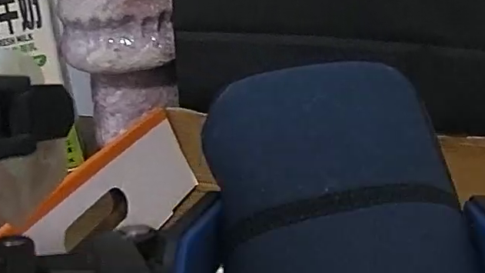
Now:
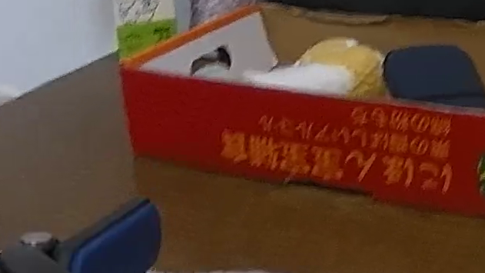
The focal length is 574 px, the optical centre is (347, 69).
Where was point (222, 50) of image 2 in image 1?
[117, 192]
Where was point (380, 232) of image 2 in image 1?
out of view
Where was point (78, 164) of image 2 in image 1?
out of view
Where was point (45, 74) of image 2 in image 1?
out of view
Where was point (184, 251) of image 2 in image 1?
out of view
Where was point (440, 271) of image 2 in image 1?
out of view
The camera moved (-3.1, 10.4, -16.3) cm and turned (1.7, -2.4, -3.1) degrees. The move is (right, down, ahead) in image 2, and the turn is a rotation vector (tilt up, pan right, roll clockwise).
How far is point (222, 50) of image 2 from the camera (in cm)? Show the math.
Same point in image 1: (117, 192)
Lens distortion: too large to triangulate
Depth ≈ 52.2 cm
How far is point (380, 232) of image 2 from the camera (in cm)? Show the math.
Same point in image 1: out of view, so can't triangulate
Depth ≈ 32.6 cm
